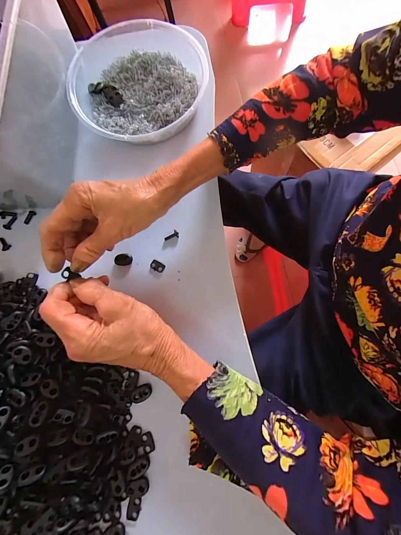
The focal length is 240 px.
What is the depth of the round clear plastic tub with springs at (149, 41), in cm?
34.3
